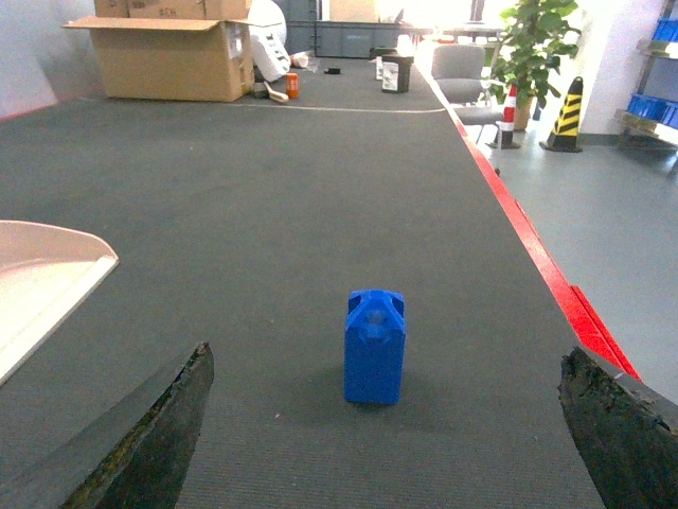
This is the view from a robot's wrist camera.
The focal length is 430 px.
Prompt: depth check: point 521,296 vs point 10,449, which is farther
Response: point 521,296

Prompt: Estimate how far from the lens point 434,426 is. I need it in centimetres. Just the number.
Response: 33.4

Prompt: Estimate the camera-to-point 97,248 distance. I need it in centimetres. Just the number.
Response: 53.1

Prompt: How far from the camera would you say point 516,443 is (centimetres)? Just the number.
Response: 32.1

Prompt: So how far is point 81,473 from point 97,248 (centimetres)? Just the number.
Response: 54.9

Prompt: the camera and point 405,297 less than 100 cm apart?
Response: yes

